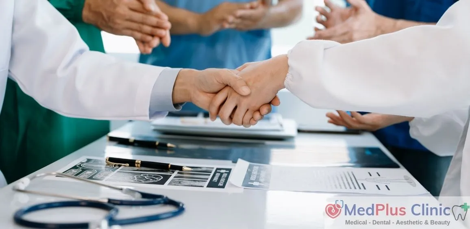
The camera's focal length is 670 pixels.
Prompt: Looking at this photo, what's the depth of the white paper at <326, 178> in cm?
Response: 100.2 centimetres.

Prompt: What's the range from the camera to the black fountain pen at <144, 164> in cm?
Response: 102.3 centimetres.

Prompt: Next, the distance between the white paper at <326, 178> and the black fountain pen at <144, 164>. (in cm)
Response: 27.5 centimetres.

